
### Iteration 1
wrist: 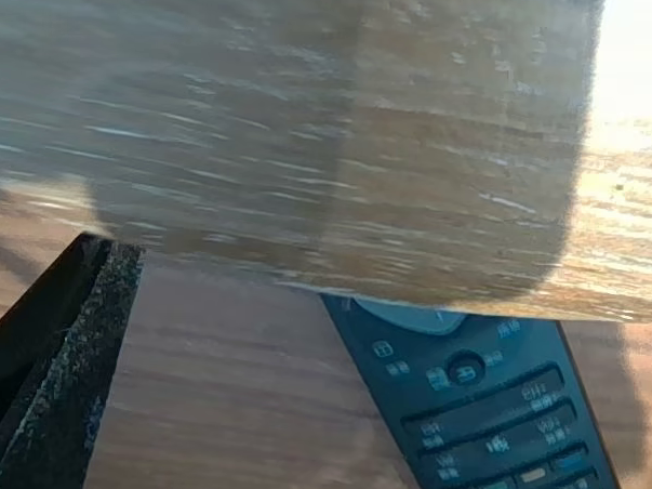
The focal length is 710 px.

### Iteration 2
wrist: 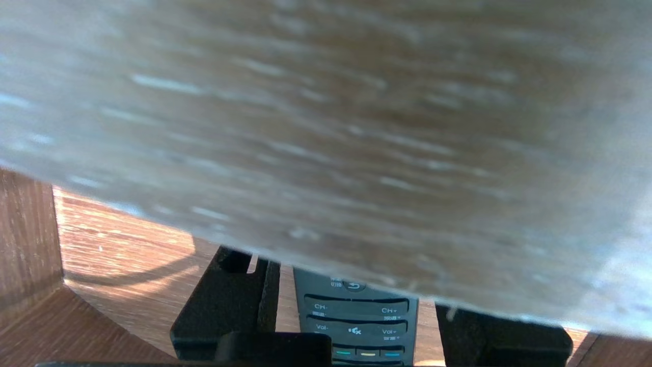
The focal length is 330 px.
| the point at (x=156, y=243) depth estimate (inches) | 5.8 |
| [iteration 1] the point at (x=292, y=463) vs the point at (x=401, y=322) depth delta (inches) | 1.6 |
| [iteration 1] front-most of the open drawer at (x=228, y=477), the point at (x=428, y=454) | point at (x=428, y=454) |
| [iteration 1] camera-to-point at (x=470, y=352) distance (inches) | 6.4 |
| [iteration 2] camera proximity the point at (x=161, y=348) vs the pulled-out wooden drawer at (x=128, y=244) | pulled-out wooden drawer at (x=128, y=244) |
